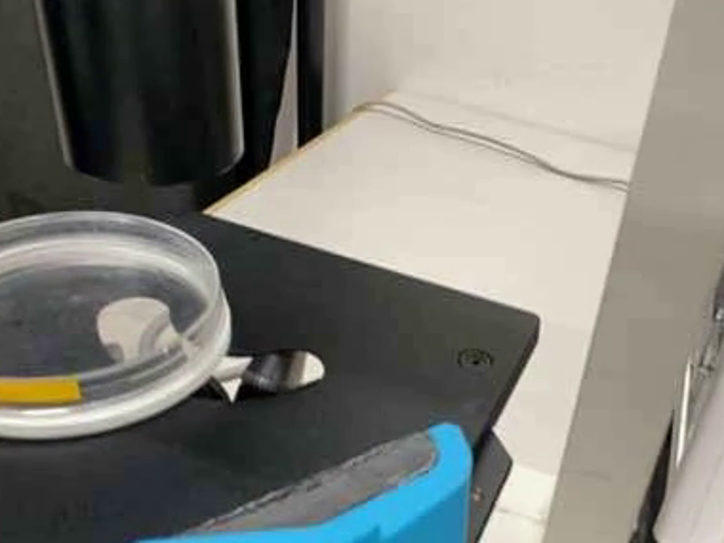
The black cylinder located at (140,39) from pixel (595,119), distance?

73.7cm

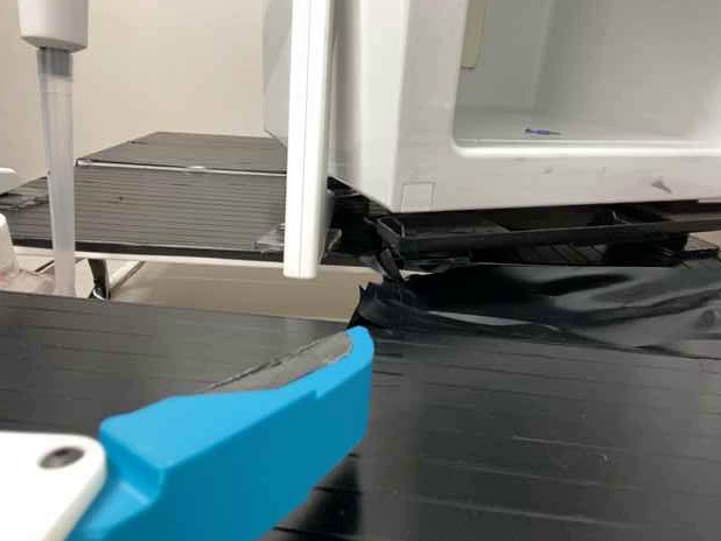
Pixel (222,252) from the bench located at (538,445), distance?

23.8cm

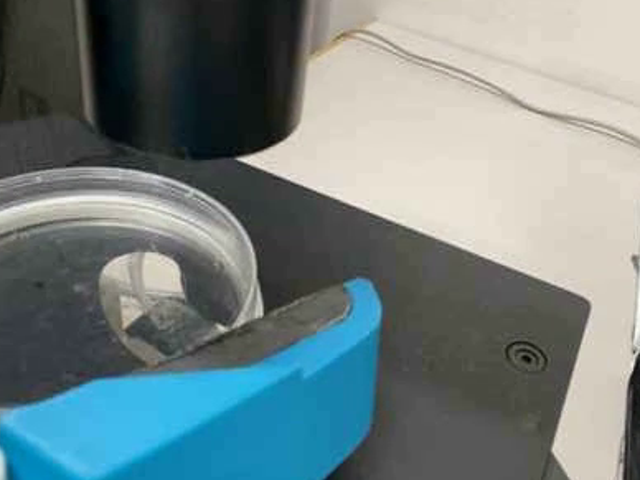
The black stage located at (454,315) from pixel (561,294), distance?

4.1cm

